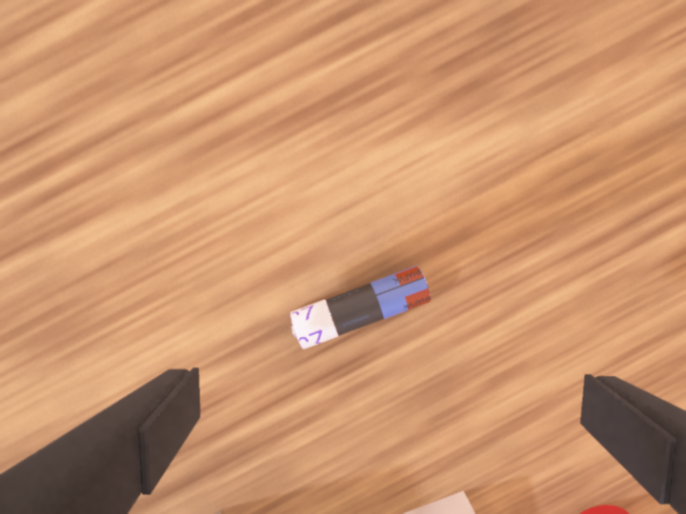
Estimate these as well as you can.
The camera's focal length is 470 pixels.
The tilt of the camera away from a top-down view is 15°.
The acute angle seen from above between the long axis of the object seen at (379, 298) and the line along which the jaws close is 20°.
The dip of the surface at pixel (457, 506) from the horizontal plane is 90°.
